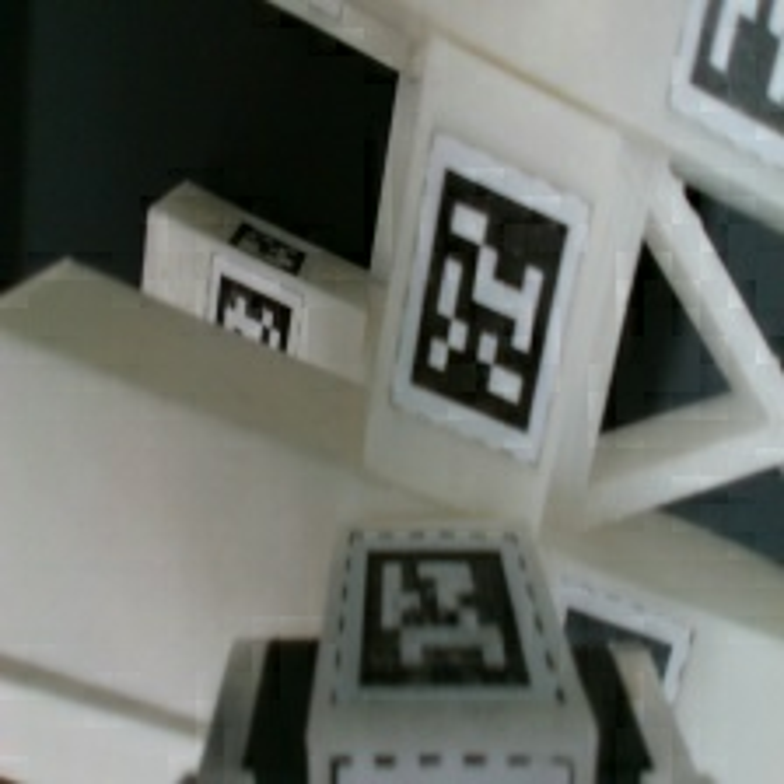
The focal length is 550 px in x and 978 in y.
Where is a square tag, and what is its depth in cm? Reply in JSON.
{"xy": [498, 250], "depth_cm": 8.6}
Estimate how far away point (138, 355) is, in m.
0.092
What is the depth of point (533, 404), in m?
0.090
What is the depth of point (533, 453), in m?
0.092
